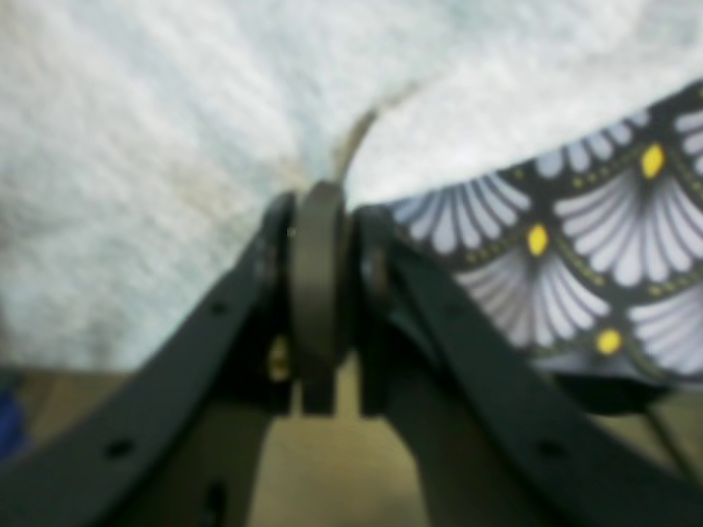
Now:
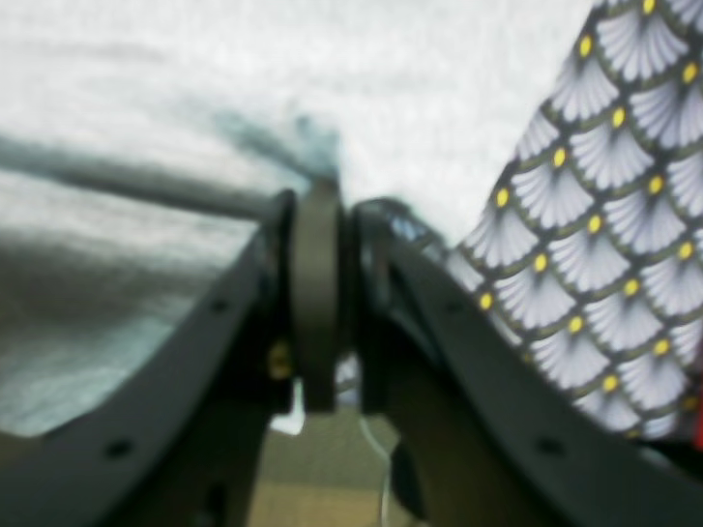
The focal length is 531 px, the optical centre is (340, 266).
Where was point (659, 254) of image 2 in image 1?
out of view
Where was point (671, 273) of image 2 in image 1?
out of view
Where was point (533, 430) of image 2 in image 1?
on the gripper
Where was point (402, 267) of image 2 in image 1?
on the gripper
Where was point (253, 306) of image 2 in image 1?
on the gripper
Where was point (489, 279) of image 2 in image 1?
out of view
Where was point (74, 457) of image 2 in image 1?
on the gripper
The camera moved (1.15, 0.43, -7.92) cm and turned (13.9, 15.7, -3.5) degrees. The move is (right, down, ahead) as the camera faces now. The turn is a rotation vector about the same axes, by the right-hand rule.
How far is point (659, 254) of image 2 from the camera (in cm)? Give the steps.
Match in image 1: out of view, so can't triangulate
Depth by eye ≈ 20.2 cm
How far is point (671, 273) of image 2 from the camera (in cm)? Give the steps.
Match in image 1: out of view, so can't triangulate
Depth by eye ≈ 20.4 cm
